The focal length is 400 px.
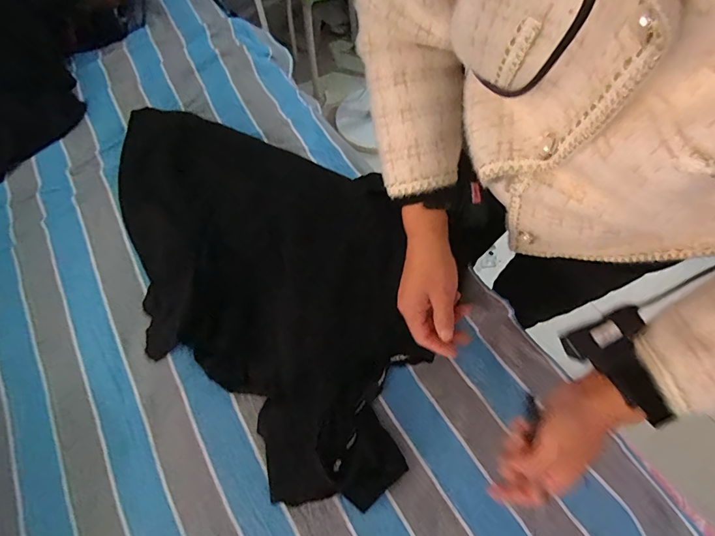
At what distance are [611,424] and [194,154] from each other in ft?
2.280

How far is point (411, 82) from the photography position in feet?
1.262

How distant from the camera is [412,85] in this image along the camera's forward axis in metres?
0.385

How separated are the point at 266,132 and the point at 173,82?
223 millimetres

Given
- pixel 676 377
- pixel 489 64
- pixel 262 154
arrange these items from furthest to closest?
pixel 262 154 > pixel 676 377 > pixel 489 64

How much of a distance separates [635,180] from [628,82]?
69mm

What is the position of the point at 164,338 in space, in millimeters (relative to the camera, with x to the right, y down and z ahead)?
(-258, 94, 538)

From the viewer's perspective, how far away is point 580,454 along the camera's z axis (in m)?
0.365

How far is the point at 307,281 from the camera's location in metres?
0.575

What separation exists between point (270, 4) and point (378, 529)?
1.745m

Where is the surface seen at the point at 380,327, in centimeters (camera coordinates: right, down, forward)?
(3.0, 7.8, 52.9)

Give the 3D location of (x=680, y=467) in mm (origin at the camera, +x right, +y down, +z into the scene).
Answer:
(891, 550, 1113)

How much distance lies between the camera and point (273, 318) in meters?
0.554

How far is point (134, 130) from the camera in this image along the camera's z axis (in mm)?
706

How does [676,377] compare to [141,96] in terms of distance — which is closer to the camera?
[676,377]

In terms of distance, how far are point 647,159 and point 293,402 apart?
432 millimetres

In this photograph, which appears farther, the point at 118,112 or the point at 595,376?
the point at 118,112

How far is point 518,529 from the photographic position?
44.8 cm

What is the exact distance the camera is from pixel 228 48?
79.4 centimetres

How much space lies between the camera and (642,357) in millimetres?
365

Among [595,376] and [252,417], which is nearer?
[595,376]

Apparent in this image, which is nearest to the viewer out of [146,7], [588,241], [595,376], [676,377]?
[676,377]

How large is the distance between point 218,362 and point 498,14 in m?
0.478
